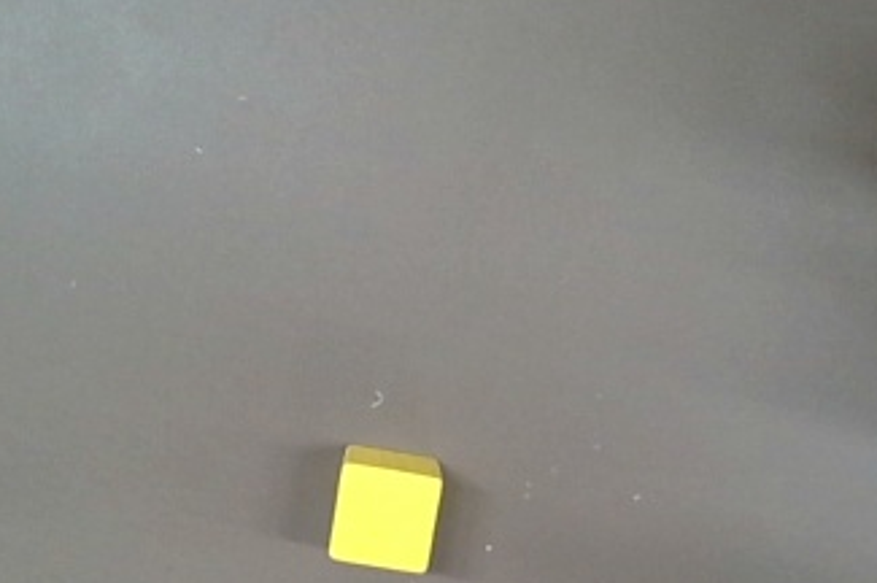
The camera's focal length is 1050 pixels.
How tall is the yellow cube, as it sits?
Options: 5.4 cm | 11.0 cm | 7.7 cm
5.4 cm
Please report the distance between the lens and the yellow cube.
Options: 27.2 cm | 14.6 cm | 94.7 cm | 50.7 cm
50.7 cm
